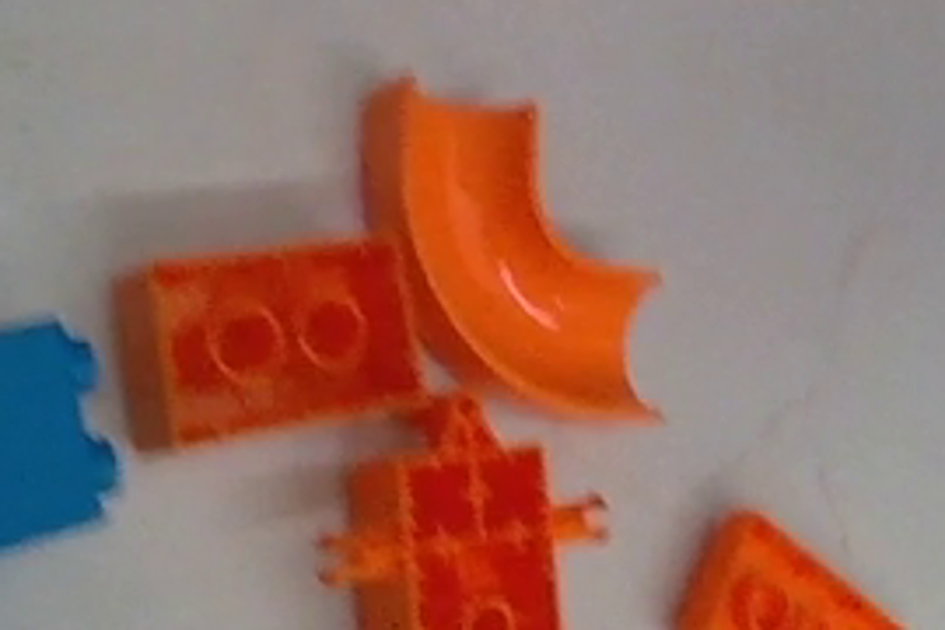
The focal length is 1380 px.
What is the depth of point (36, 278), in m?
0.23
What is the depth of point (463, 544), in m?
0.24
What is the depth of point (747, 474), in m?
0.32
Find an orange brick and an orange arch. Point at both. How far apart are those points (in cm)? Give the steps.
Orange brick: at (771, 617), depth ≈ 30.1 cm
Orange arch: at (523, 313), depth ≈ 27.8 cm
Gap in the image plane ≈ 8.8 cm
Depth gap = 30.1 - 27.8 = 2.3 cm
Total distance = √(gap in the image plane² + depth gap²) = √(8.8² + 2.3²) = 9.1 cm
